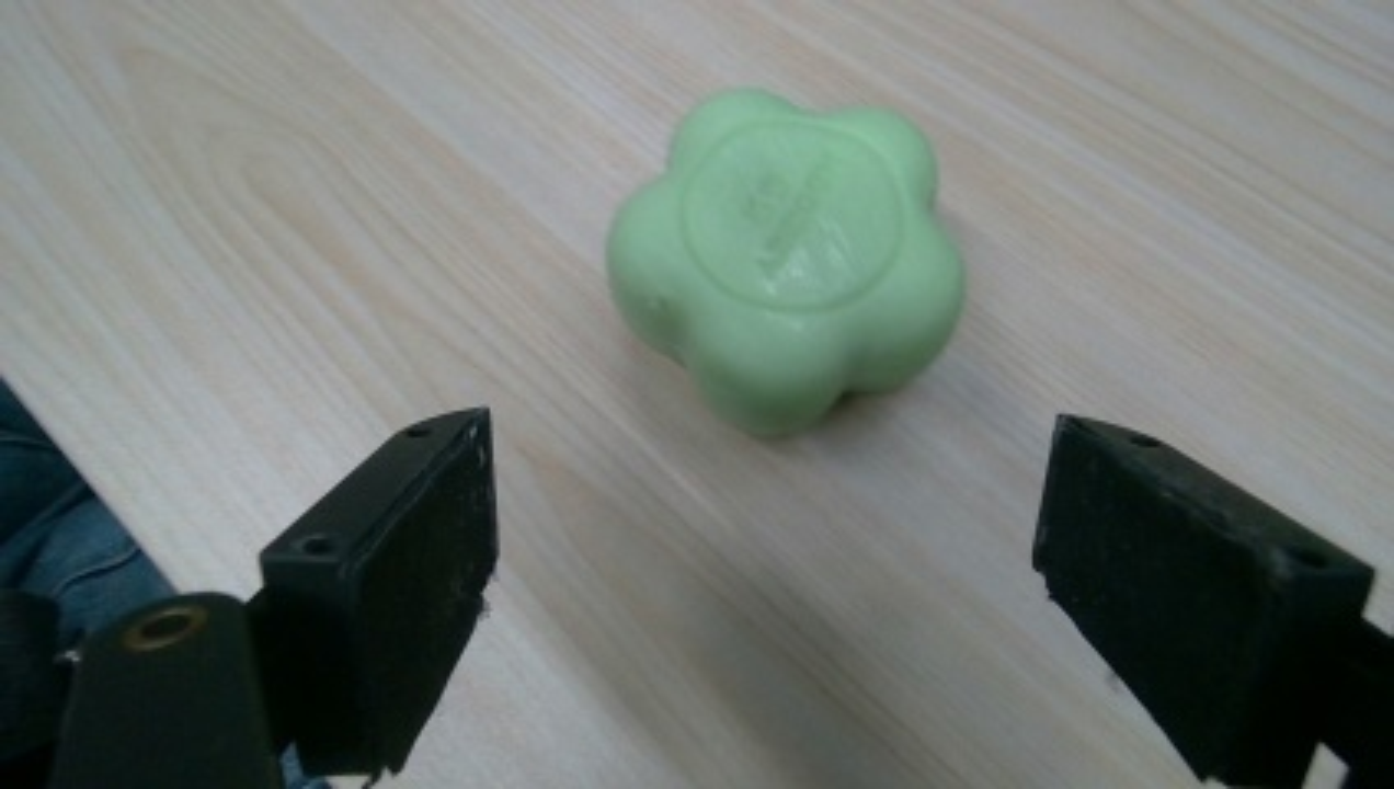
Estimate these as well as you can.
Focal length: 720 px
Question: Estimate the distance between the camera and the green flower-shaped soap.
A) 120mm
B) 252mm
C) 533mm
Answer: A

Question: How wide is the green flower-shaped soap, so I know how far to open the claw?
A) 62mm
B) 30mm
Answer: A

